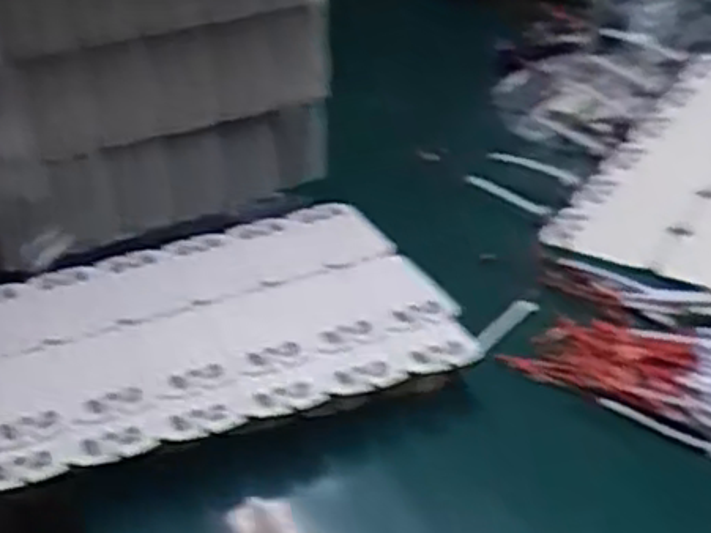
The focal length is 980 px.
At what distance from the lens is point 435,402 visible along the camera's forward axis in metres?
0.58

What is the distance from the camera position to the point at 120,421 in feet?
1.78

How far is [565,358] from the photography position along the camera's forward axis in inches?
24.33

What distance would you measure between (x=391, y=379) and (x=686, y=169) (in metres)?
0.35

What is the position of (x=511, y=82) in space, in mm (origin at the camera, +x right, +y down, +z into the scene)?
(145, -170, 920)

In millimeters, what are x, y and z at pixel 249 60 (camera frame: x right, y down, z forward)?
(-81, -158, 754)

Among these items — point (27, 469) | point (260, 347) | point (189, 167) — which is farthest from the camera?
point (189, 167)

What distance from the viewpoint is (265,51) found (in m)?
0.76

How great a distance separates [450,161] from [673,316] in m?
0.25

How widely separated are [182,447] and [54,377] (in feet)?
0.34

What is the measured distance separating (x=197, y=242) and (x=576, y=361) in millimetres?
276

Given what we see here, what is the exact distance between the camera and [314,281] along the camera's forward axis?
66.5 cm

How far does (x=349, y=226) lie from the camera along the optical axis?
72.7 cm

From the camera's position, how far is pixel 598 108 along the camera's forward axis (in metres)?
0.93

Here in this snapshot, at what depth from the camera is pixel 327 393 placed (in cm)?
56.6

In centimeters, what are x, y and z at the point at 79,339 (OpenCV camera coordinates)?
(-17.2, 4.6, 60.8)

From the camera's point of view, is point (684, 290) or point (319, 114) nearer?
point (684, 290)

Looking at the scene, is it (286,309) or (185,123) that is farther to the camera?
(185,123)

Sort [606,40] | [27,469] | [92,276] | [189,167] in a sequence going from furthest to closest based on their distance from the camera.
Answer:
[606,40] > [189,167] > [92,276] > [27,469]

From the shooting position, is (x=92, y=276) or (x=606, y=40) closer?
(x=92, y=276)

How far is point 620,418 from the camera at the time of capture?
1.891ft

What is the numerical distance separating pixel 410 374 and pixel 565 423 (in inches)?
3.64

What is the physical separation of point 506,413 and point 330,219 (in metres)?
0.23
